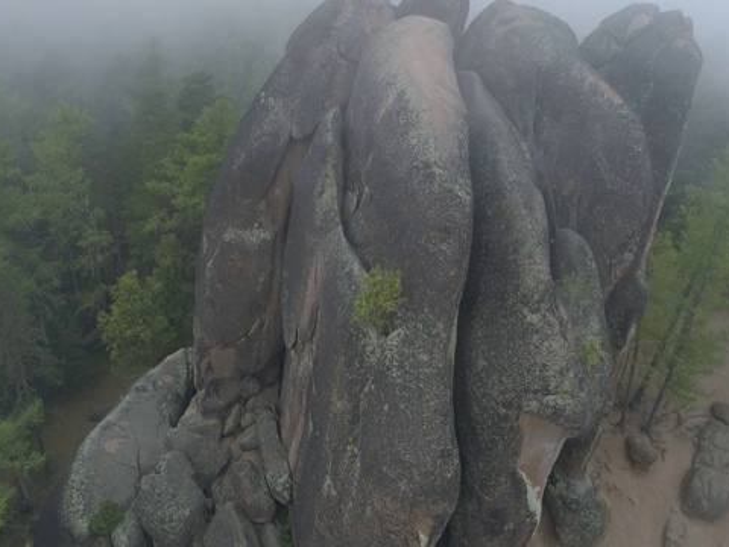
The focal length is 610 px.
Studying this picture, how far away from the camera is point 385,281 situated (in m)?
18.9

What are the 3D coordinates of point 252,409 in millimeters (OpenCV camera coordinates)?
(-5211, 6327, 28031)

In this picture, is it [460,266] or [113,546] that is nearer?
[460,266]

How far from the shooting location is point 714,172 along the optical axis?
1279 inches

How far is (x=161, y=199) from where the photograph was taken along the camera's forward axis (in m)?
39.6

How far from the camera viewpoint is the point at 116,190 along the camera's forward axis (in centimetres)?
4252

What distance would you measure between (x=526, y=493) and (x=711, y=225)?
1818 cm

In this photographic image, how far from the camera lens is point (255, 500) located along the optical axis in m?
24.5

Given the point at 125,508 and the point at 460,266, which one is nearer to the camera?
the point at 460,266

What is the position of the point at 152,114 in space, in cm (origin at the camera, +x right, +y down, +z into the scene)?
(-1640, -1229, 4608)

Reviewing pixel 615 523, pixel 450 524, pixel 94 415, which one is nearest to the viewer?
pixel 450 524

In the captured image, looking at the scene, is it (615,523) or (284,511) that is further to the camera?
(615,523)

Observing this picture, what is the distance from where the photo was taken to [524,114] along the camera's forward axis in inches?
983

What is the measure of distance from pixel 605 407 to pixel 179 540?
1883cm

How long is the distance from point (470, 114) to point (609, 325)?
1191 centimetres

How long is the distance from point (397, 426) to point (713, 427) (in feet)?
84.7

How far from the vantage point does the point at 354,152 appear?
72.9 ft

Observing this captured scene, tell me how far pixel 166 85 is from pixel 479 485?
188ft

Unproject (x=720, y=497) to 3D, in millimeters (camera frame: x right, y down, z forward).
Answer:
(18056, 11396, 32194)

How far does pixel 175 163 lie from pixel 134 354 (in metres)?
13.6

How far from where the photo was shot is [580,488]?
27.5 meters

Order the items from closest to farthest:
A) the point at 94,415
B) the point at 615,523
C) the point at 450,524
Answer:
1. the point at 450,524
2. the point at 615,523
3. the point at 94,415

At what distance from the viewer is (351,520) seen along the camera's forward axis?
19.6 metres
